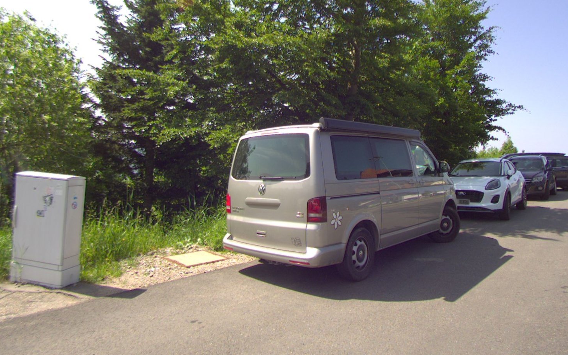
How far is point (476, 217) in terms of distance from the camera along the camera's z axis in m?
9.94

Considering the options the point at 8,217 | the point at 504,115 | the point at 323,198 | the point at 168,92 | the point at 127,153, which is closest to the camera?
the point at 323,198

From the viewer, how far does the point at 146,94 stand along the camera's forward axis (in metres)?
10.1

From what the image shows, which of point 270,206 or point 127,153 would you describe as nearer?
point 270,206

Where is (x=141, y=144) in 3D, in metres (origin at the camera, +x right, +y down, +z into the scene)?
(-4.66, -1.04, 12.63)

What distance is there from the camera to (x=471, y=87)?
1576 cm

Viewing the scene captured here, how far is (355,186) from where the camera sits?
483 centimetres

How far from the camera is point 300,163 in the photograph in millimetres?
4579

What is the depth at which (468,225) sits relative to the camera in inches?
344

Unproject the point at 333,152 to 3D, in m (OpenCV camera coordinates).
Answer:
(0.61, -0.29, 4.69)

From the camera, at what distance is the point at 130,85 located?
1071cm

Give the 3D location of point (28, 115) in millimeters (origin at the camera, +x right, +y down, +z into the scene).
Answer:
(-6881, -1601, 10398)

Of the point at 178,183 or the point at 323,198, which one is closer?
the point at 323,198

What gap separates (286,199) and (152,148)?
34.6 ft

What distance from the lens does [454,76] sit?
15.6m

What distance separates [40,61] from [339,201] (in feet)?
28.4

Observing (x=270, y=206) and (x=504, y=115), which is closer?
(x=270, y=206)

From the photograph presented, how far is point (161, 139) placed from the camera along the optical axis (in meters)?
9.41

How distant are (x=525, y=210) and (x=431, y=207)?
6.33 metres

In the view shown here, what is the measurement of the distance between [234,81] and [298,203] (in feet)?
24.2

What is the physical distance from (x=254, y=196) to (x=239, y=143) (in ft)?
3.21

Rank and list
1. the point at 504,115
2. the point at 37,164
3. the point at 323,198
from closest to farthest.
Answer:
the point at 323,198 → the point at 37,164 → the point at 504,115

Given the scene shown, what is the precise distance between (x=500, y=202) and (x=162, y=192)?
9.96 m
